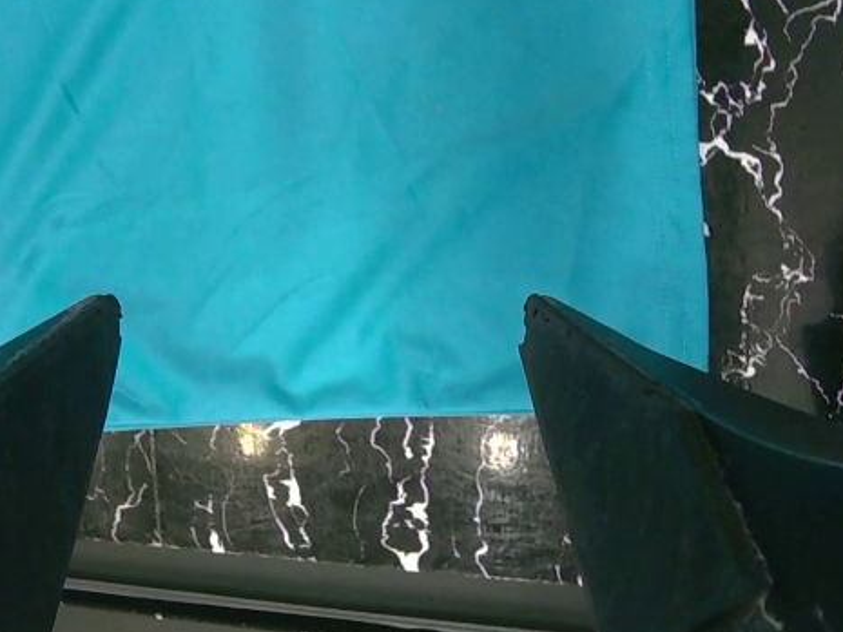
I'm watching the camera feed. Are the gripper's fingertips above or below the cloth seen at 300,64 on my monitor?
below
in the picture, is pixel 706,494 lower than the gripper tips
yes
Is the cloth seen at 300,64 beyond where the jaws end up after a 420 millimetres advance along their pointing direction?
no
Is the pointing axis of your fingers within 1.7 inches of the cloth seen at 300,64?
no
